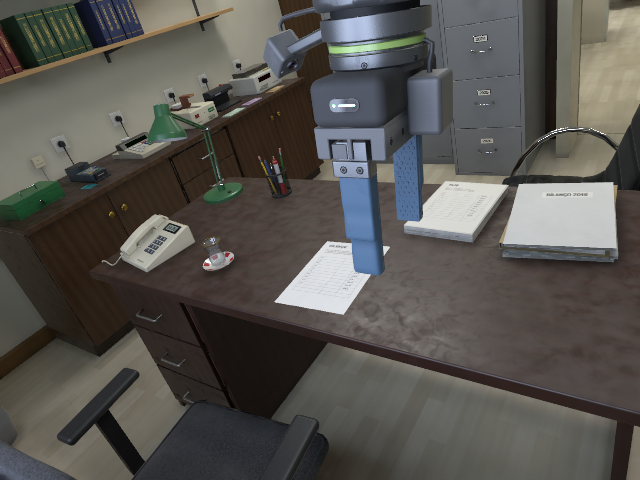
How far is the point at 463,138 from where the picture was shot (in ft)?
10.290

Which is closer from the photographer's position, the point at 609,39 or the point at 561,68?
the point at 561,68

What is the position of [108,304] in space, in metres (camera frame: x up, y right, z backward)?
(-0.336, -1.102, -2.423)

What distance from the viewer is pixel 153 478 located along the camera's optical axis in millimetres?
1185

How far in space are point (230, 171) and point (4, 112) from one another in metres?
1.242

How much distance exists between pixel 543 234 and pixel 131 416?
6.008 feet

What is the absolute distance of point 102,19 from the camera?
2579 millimetres

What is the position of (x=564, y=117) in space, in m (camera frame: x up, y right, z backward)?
(0.791, 1.580, -3.006)

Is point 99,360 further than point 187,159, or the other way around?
point 187,159

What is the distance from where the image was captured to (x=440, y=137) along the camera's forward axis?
11.177 feet

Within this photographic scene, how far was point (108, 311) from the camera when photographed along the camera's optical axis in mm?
2427

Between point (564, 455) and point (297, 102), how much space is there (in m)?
2.846

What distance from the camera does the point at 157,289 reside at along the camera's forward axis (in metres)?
1.432

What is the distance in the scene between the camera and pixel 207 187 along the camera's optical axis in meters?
2.890

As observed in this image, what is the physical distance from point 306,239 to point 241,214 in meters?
0.394

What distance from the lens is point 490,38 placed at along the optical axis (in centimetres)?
271.8

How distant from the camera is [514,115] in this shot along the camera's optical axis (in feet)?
9.449

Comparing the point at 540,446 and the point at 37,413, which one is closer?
the point at 540,446

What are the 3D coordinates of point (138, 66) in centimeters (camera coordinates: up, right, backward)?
(112.3, -117.5, -301.2)

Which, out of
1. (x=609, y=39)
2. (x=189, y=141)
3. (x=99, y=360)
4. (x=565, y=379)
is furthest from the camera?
(x=609, y=39)

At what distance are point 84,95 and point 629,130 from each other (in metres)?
2.785

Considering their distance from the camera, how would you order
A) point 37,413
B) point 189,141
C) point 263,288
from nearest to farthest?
point 263,288, point 37,413, point 189,141

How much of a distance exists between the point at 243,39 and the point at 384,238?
2.973 m
